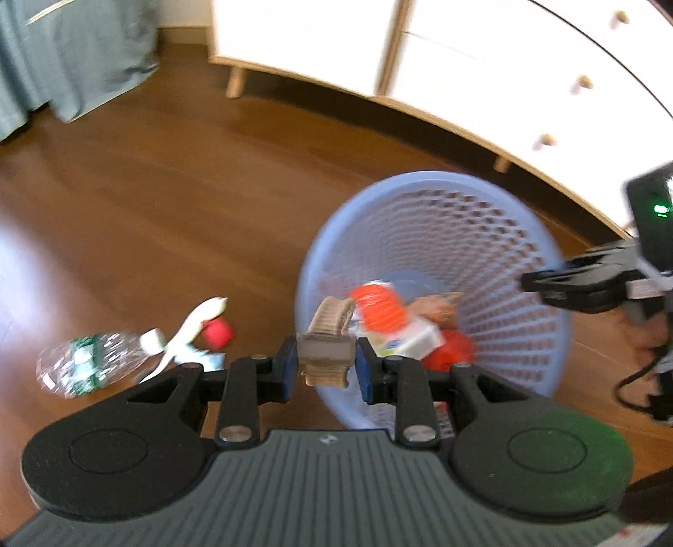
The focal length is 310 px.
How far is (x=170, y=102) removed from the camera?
0.64 m

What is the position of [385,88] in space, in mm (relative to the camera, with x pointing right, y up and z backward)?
(106, 353, -510)

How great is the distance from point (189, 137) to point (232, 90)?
7.22 inches

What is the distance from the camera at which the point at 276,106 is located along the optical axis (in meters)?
0.65

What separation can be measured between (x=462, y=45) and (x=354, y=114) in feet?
1.07

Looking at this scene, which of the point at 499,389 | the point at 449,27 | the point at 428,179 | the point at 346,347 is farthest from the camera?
the point at 449,27

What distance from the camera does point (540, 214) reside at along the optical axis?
0.60m

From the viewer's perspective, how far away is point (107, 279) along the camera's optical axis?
0.41 m

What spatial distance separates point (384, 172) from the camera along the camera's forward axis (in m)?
0.58

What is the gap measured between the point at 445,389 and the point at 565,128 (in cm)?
59.0

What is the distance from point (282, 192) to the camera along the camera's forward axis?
20.61 inches

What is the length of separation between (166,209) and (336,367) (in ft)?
1.56

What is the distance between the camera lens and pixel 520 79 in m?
0.38

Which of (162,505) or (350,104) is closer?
(162,505)

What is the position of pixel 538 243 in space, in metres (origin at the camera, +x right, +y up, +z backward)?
(0.226, 0.034, -0.283)

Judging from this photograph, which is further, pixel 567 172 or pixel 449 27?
pixel 567 172

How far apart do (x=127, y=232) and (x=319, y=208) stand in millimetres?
338

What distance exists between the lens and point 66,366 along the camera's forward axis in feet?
1.10

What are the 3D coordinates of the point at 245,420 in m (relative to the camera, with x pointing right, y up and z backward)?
(-0.020, -0.034, -0.067)

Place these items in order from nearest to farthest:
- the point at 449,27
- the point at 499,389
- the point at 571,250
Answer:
the point at 499,389
the point at 449,27
the point at 571,250

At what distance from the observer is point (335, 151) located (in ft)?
1.93

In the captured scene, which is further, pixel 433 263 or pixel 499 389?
pixel 433 263

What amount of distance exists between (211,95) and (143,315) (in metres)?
0.57
